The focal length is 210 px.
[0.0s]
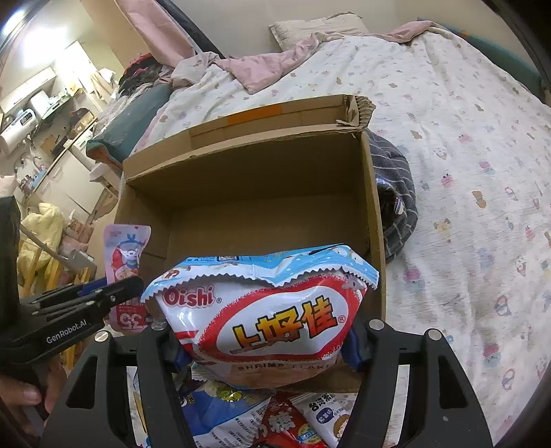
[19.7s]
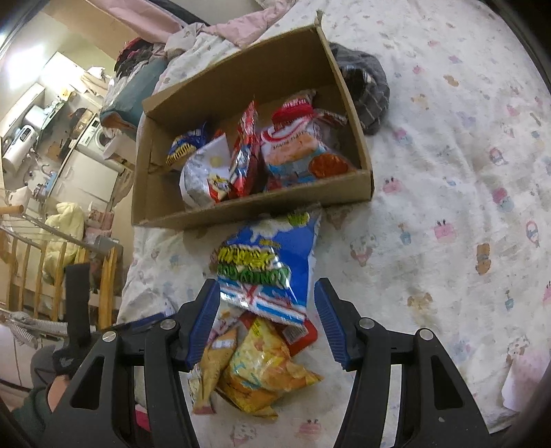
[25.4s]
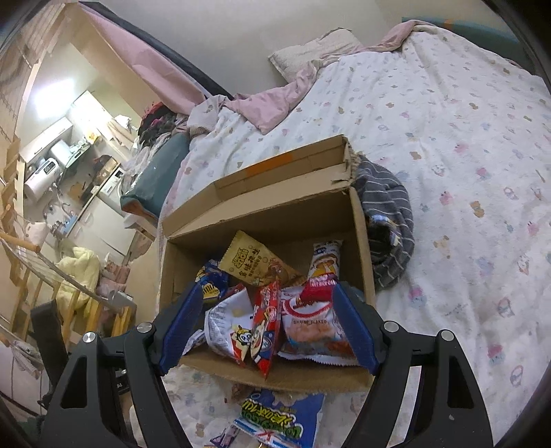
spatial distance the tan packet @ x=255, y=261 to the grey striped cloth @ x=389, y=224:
17.3 cm.
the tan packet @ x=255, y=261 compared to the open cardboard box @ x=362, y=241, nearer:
The open cardboard box.
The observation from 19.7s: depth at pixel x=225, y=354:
16.6 cm.
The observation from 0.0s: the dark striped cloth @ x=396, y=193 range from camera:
17.5 cm.
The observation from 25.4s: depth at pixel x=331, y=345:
18.6 cm.
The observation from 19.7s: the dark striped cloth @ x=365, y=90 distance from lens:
18.1 cm.
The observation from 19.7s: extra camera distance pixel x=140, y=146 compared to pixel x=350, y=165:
7.8 cm.
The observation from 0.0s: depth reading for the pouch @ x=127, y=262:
17.4 cm.
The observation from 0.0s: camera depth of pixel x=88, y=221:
176.7 cm.
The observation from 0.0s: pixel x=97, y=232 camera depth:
161.4 cm.
